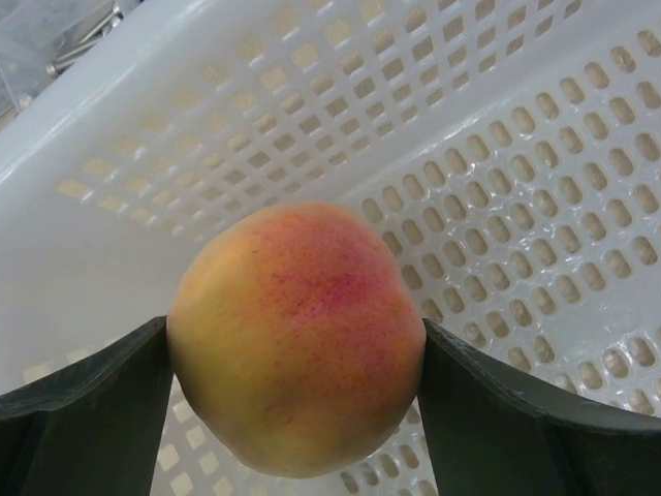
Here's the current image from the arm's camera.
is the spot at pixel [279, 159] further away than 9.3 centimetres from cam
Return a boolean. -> True
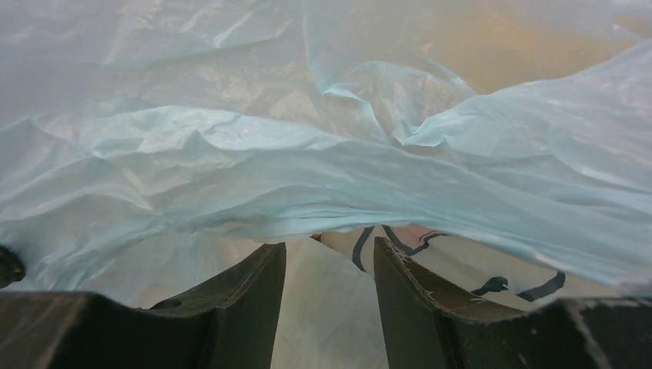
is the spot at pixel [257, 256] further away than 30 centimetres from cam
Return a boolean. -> False
